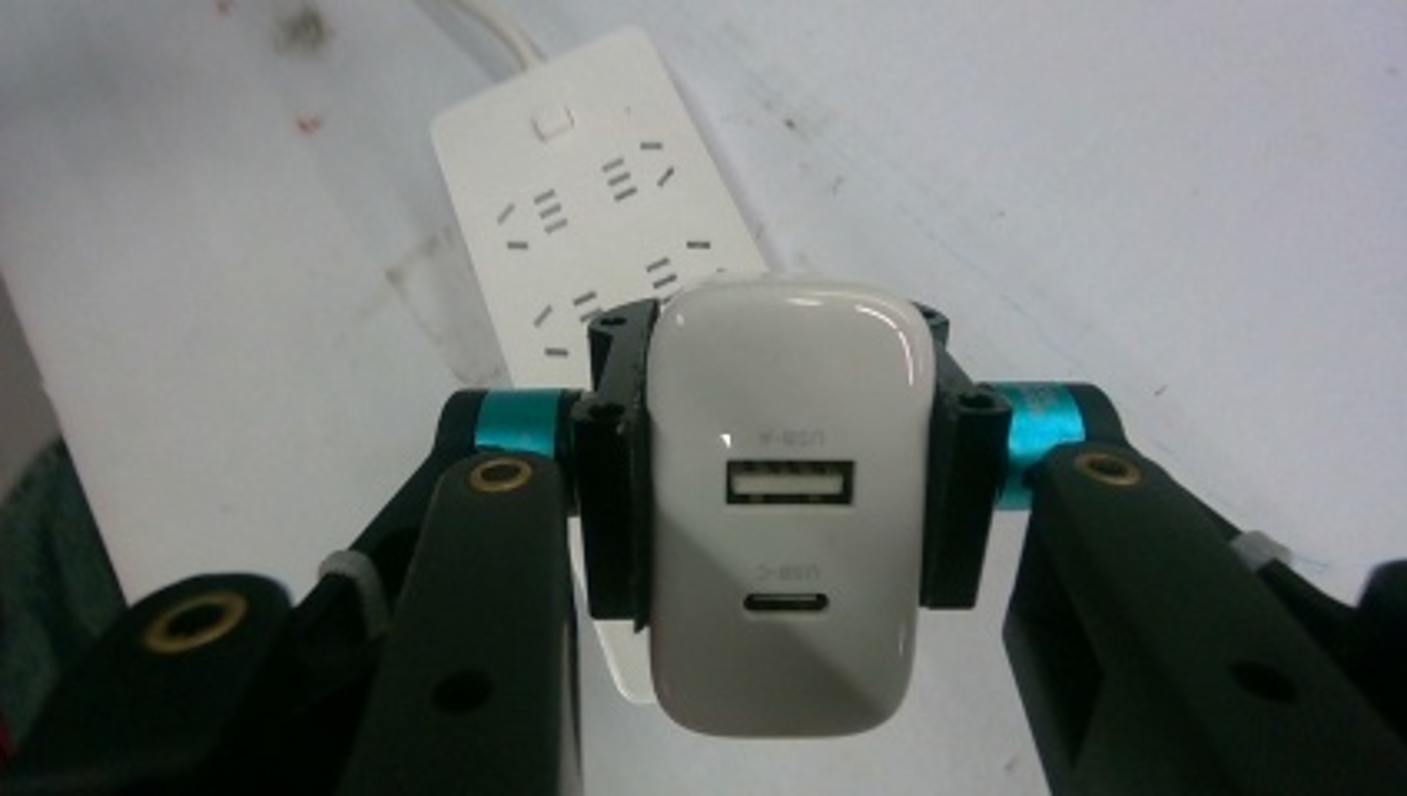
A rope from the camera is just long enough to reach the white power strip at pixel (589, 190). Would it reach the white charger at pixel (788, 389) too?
yes
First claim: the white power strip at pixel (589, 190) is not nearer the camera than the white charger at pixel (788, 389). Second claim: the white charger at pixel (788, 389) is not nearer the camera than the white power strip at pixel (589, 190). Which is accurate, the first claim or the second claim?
the first claim
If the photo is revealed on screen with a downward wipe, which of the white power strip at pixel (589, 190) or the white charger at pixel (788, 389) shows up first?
the white power strip
